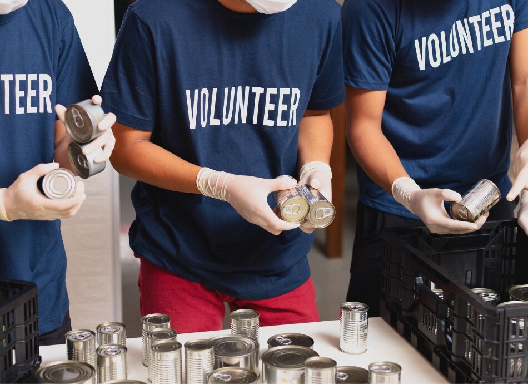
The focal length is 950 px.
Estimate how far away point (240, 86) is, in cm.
187.8
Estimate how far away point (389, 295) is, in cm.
179.0
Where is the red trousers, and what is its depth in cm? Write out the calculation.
Position in the image: (210, 301)
Edge pixels: (140, 295), (317, 311)
Apparent size = √((317 − 140)² + (311 − 295)²) = 178 px
True size ≈ 36.8 cm
Distance = focal length × true size / apparent size = 950 × 36.8 / 178 = 196.4 cm
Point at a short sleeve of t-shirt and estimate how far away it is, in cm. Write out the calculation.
Position in the image: (132, 76)
Edge pixels: (132, 8), (132, 127)
Apparent size = 127 − 8 = 119 px
True size ≈ 23.2 cm
Distance = focal length × true size / apparent size = 950 × 23.2 / 119 = 185.2 cm
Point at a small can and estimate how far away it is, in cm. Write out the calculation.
Position in the image: (66, 373)
Edge pixels: (35, 373), (95, 373)
Apparent size = 95 − 35 = 60 px
True size ≈ 9.4 cm
Distance = focal length × true size / apparent size = 950 × 9.4 / 60 = 148.8 cm
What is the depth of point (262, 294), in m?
1.950
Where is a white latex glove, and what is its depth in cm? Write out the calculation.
Position in the image: (247, 196)
Edge pixels: (198, 174), (298, 224)
Apparent size = √((298 − 198)² + (224 − 174)²) = 112 px
True size ≈ 21.2 cm
Distance = focal length × true size / apparent size = 950 × 21.2 / 112 = 179.8 cm
